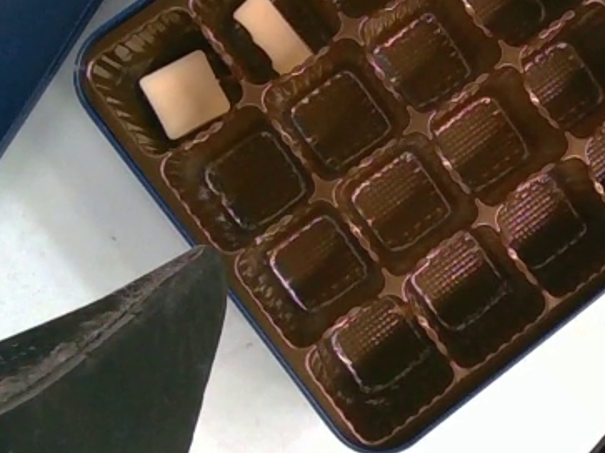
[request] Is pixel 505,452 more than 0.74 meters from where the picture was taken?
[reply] No.
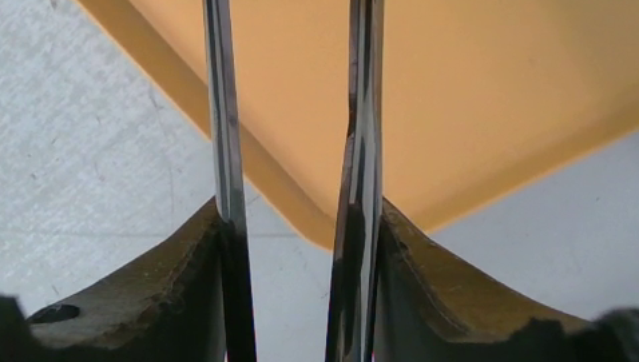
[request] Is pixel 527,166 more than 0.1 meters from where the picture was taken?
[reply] Yes.
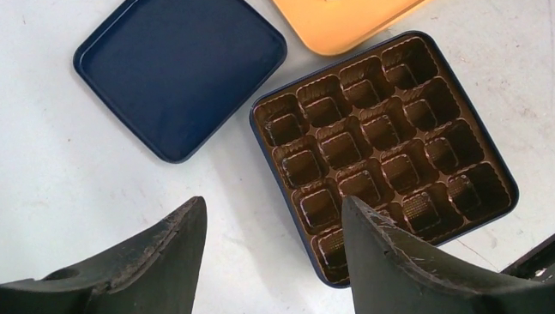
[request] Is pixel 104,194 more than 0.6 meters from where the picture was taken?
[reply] No.
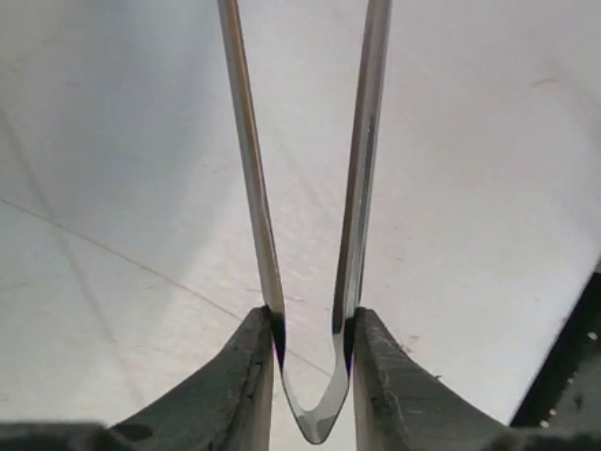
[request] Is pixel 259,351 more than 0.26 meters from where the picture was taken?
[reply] No.
